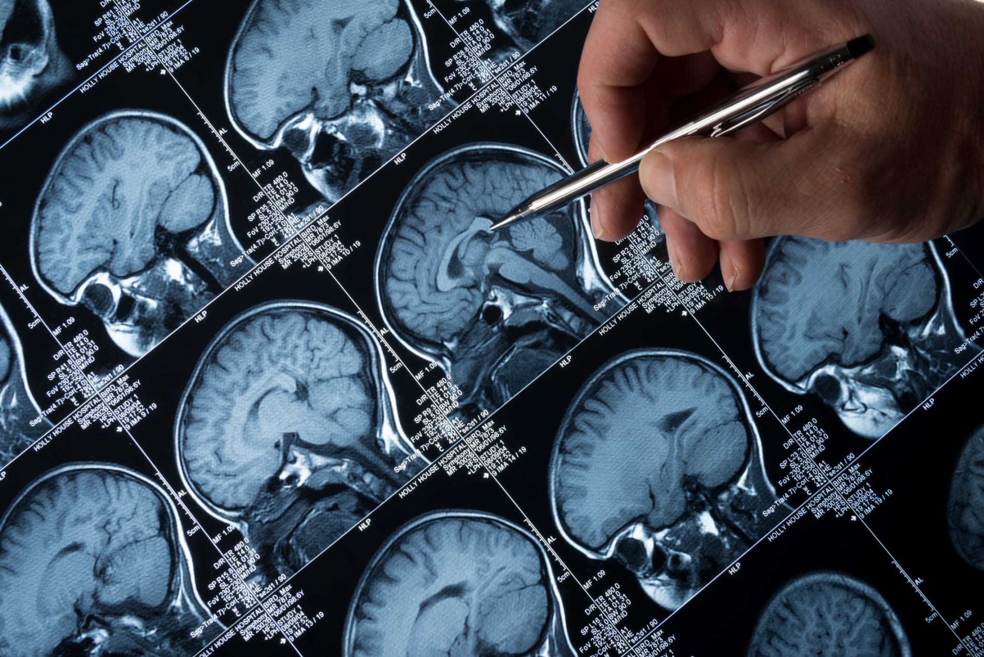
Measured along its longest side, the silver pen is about 5 inches.
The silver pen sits 13 inches from the camera.
